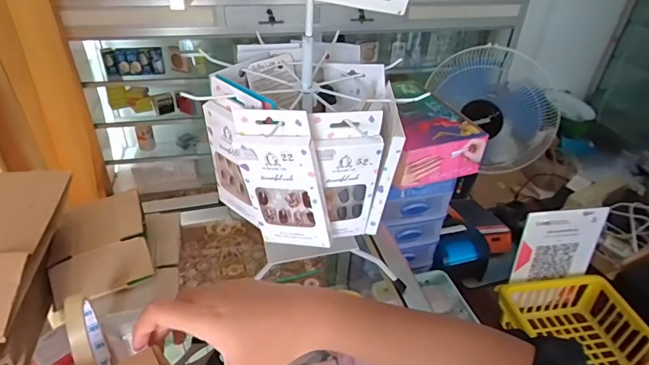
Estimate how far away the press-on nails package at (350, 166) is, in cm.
39.9
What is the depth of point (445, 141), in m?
0.649
